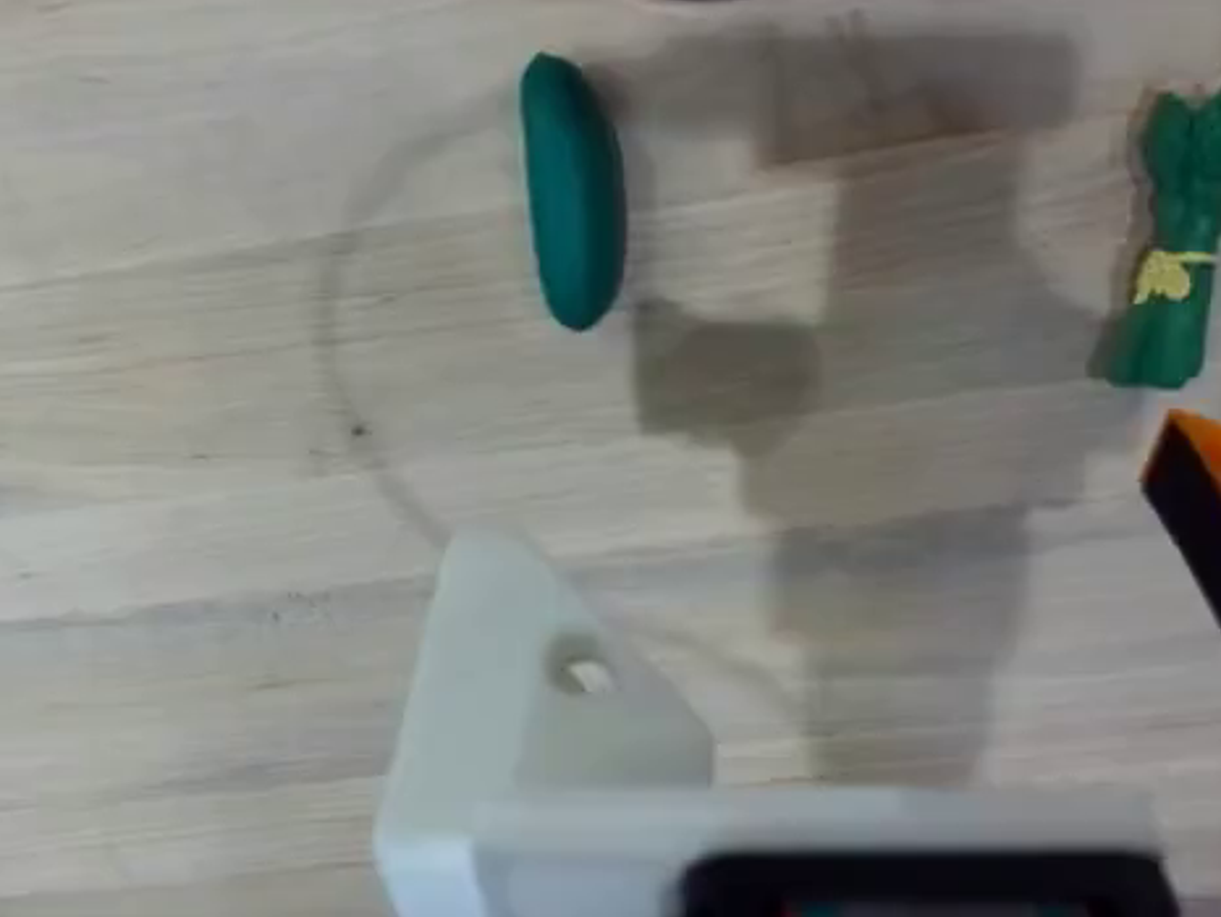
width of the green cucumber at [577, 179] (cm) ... 3.3
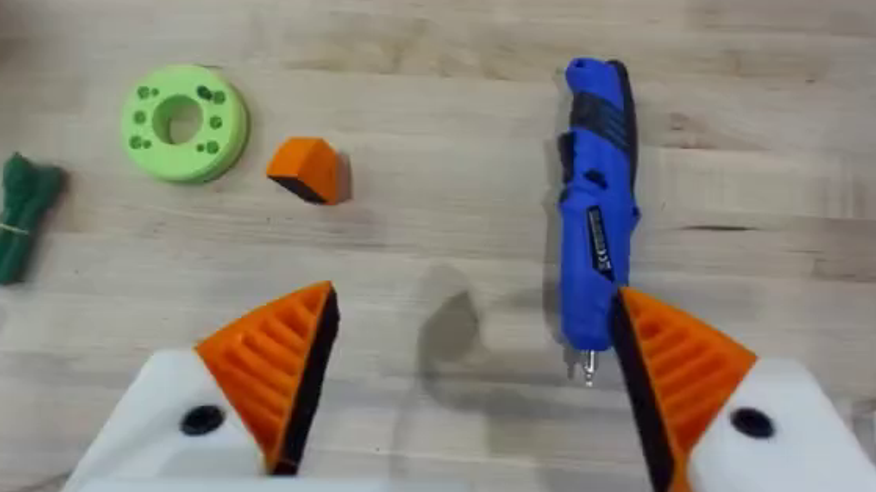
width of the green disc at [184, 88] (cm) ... 9.0
